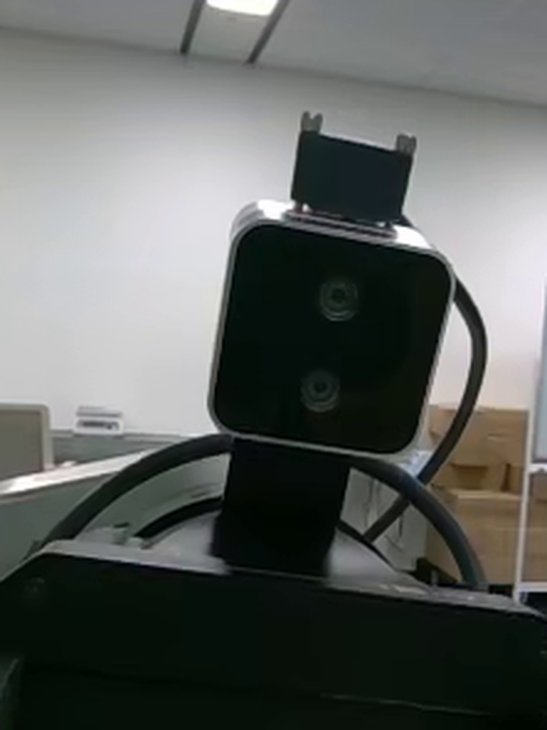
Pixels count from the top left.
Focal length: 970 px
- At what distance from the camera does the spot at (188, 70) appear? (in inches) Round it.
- 205 in.
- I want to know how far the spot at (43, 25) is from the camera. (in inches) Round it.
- 196 in.
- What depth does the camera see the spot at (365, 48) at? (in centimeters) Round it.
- 496 cm.
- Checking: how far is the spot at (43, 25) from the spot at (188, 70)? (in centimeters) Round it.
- 71 cm.
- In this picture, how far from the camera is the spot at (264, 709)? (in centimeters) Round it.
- 15 cm.
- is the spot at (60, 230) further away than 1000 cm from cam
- No.
